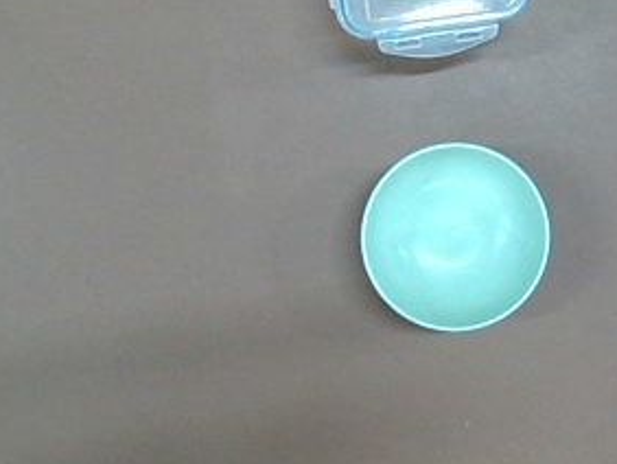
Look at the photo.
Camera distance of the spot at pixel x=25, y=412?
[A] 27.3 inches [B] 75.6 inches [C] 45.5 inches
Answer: A
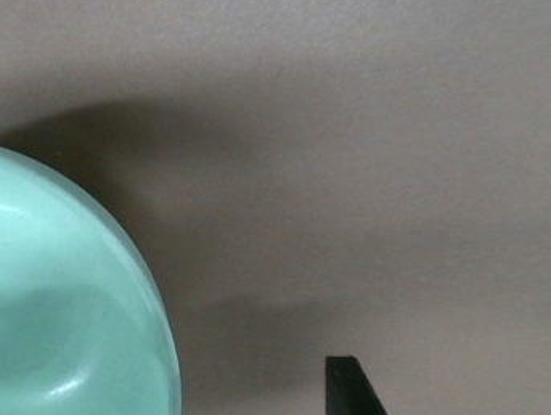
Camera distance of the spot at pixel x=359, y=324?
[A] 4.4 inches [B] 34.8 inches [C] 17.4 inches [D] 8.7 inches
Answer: D
